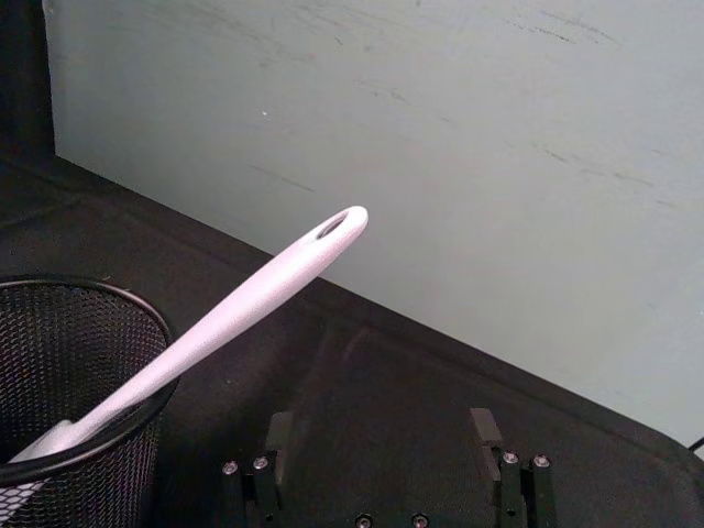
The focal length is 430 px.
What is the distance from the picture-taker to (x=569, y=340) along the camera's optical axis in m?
0.693

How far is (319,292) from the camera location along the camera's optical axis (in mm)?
377

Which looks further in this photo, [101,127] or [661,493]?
[101,127]

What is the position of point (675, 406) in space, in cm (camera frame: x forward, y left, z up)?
(69.0, -52.3, -22.8)

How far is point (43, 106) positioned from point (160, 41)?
0.264m

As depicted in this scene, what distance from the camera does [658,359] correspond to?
26.09 inches

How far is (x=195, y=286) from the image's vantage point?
0.341m

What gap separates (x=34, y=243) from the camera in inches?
13.01

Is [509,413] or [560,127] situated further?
[560,127]

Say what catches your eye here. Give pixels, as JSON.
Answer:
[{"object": "spoon", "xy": [249, 310]}]

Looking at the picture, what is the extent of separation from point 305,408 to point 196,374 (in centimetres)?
7.6

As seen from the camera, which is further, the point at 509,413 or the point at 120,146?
the point at 120,146

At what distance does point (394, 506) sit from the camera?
0.825ft

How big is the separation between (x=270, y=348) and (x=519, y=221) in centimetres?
45.9

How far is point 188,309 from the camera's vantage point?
323mm

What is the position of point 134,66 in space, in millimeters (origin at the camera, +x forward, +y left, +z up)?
(716, 361, 331)

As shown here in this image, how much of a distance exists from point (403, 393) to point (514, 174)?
41.3cm

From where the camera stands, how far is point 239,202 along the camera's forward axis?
0.767m
